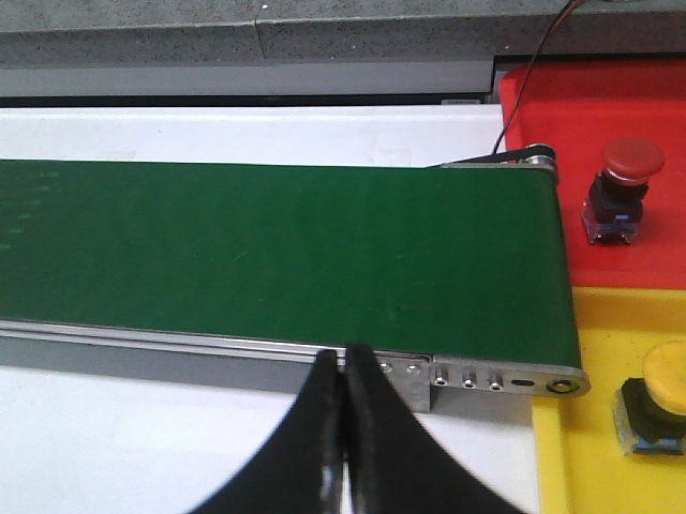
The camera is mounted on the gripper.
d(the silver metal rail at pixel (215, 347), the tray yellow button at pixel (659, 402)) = 0.24 m.
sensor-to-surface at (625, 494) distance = 0.29 m.
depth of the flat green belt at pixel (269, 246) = 0.35 m.
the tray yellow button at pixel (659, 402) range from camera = 0.26 m.
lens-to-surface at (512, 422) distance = 0.33 m.
